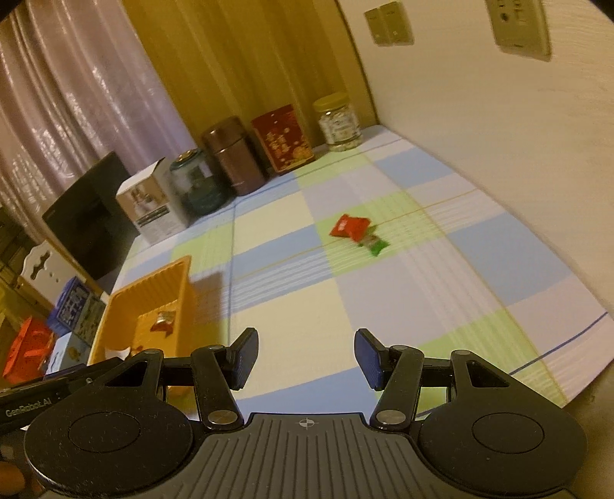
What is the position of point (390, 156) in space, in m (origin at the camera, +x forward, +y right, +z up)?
(0.602, 0.193, 0.252)

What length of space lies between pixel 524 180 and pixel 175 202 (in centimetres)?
75.1

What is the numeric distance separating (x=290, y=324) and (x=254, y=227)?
0.283 meters

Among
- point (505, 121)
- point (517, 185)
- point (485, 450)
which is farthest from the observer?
point (517, 185)

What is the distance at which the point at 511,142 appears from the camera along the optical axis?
28.9 centimetres

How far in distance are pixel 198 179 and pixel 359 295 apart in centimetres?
52.5

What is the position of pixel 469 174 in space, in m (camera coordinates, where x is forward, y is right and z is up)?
(0.440, 0.297, 0.166)

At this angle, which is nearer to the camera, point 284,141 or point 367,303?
point 367,303

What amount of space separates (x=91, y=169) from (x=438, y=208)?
1056 millimetres

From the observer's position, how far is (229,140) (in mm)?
634

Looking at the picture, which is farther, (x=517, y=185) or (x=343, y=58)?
(x=343, y=58)

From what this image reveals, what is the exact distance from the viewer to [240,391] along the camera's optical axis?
13.02 inches

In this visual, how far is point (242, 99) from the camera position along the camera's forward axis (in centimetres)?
65.5

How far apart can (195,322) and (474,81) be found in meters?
0.580

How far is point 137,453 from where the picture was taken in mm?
40

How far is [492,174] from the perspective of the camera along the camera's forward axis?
37.2 centimetres

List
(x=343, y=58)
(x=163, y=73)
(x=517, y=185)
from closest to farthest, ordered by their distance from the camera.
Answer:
(x=517, y=185)
(x=163, y=73)
(x=343, y=58)

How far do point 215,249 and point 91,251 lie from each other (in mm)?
712

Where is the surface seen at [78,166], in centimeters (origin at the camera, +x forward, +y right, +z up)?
(127.9, -139.6, 61.6)

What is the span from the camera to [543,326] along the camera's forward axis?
0.756 feet

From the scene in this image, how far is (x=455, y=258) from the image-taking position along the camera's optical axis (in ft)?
1.139

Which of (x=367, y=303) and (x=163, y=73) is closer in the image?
(x=367, y=303)

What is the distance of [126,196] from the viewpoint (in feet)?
2.046
